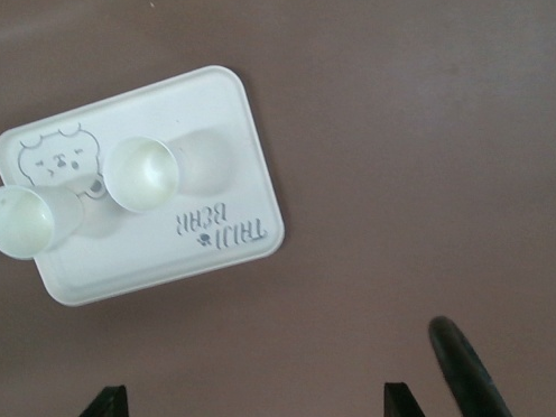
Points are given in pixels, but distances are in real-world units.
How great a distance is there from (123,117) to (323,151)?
0.231 m

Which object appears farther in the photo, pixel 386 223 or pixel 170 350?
pixel 170 350

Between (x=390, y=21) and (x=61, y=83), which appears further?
(x=61, y=83)

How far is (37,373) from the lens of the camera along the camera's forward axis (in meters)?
0.566

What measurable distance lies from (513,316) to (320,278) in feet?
0.778

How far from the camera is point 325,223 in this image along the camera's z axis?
0.507 m

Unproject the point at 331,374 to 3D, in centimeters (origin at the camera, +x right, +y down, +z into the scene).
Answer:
(6.7, 21.1, 53.6)

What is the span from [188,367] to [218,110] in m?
0.322

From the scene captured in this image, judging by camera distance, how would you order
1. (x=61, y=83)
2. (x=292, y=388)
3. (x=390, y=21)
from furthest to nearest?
(x=292, y=388) > (x=61, y=83) > (x=390, y=21)

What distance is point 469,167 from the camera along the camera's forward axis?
485mm

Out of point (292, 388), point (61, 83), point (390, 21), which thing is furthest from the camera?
point (292, 388)

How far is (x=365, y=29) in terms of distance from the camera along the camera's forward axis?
472 millimetres

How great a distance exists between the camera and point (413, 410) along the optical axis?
12.2 centimetres

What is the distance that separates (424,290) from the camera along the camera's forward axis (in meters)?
0.511

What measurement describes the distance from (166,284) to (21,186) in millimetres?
195

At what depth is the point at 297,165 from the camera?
1.639 feet

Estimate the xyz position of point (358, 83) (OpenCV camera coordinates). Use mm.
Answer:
(88, -136, 480)

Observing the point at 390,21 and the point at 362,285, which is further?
the point at 362,285

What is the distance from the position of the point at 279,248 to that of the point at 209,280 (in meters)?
0.097

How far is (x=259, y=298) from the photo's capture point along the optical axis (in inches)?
20.77

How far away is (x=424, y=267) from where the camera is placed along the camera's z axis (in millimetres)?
506

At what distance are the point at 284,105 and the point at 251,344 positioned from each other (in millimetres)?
292

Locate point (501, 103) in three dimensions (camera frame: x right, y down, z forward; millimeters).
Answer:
(243, -114, 472)
